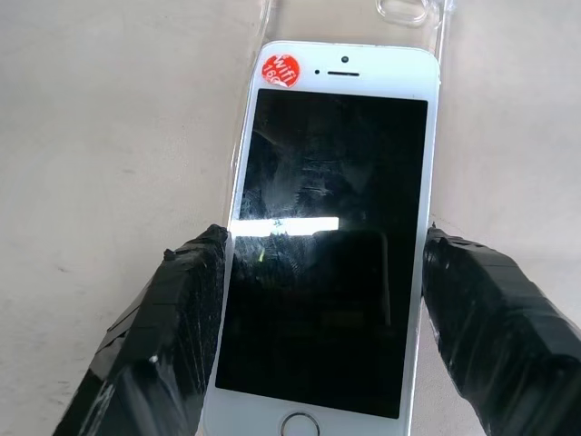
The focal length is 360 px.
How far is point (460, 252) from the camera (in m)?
0.077
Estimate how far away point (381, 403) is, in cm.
9.0
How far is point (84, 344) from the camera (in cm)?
10.8
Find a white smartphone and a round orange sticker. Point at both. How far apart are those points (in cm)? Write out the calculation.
White smartphone: pixel (318, 345), depth ≈ 9.3 cm
Round orange sticker: pixel (281, 70), depth ≈ 10.6 cm
Difference in the image plane ≈ 7.8 cm
Depth difference = 10.6 - 9.3 = 1.3 cm
Straight-line distance = √(difference in the image plane² + depth difference²) = √(7.8² + 1.3²) = 7.9 cm
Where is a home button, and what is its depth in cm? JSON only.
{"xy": [300, 422], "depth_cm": 9.1}
